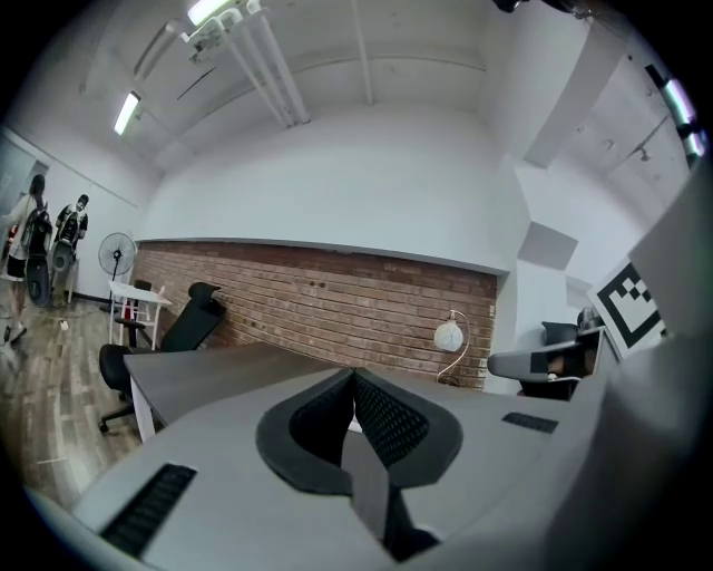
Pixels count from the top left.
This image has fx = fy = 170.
How far apart are the point at x=210, y=288 and the point at x=427, y=141 in real space, point to point? Roughly is fine.
1.94 metres

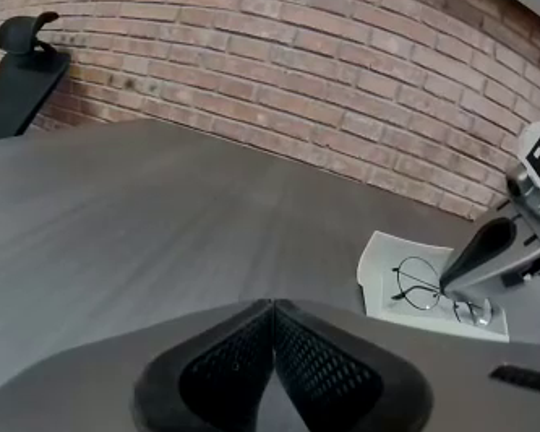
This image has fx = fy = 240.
How far apart are the point at x=252, y=234 and the point at x=479, y=44 in real space, point to point? Roughly is fine.
0.79 metres

